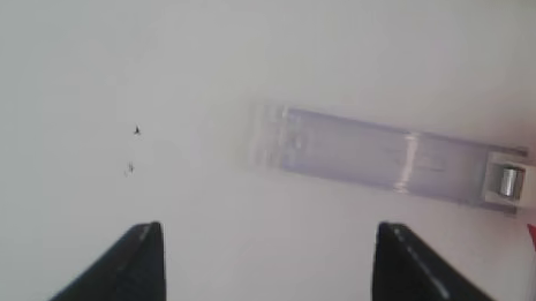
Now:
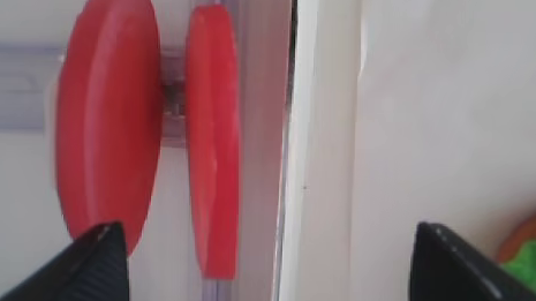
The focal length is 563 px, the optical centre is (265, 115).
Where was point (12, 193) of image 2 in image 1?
hidden
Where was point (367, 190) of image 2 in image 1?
out of view
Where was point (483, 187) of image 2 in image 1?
out of view
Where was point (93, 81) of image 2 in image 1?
out of view
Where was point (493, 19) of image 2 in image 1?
out of view
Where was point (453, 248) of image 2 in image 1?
on the gripper
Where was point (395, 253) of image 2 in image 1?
out of view
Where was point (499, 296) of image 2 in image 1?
on the gripper
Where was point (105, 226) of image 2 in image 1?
on the gripper
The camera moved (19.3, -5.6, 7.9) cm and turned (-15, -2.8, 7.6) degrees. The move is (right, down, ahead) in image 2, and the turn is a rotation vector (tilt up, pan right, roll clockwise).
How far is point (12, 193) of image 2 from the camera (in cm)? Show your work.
Same point in image 1: hidden, so can't triangulate
Estimated depth ~ 22.9 cm
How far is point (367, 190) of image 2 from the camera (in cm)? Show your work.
Same point in image 1: out of view, so can't triangulate
Estimated depth ~ 22.4 cm
